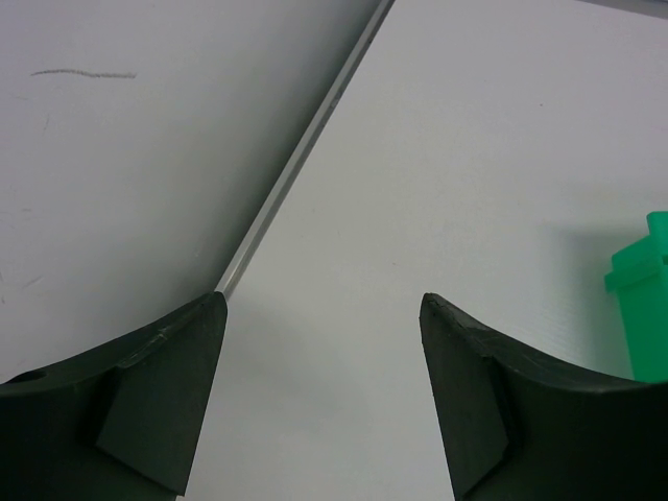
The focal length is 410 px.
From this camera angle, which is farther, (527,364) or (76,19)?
(76,19)

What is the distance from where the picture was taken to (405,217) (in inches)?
15.23

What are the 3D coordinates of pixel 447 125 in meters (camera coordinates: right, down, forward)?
(0.112, -0.132, 0.412)

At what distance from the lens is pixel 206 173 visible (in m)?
0.434

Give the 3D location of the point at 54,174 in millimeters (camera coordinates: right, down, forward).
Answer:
(-204, -59, 292)

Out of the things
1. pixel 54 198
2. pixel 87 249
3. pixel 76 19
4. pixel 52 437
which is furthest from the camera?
pixel 87 249

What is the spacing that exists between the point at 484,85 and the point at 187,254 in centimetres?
37.0

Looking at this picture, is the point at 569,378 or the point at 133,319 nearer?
the point at 569,378

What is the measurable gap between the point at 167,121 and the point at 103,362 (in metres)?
0.327

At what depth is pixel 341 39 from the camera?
52.4 centimetres

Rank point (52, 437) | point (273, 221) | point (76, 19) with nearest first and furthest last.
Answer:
point (52, 437), point (76, 19), point (273, 221)

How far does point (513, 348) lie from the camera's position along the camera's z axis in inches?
3.59

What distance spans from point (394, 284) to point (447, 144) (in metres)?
0.153

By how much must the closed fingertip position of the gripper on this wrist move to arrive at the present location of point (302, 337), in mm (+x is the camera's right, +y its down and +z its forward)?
(-25, 56, 215)

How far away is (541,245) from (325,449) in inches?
10.05

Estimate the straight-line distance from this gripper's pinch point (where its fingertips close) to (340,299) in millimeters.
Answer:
222

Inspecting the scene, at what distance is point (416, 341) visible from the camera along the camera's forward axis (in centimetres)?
34.9

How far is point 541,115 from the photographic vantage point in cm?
39.9

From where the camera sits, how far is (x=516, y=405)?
0.071 meters

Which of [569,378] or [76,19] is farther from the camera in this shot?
[76,19]

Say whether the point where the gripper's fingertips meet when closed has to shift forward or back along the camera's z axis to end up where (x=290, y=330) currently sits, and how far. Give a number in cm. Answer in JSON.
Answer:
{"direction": "forward", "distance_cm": 21.8}

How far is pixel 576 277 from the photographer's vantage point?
13.64 inches

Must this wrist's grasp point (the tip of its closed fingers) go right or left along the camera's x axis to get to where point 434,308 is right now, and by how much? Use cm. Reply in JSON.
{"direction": "right", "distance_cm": 3.7}

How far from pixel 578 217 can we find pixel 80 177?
41.8cm

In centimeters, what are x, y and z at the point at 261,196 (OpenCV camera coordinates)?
(-9.2, -7.2, 49.7)

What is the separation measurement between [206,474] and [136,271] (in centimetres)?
20.3

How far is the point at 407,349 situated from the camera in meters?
0.348
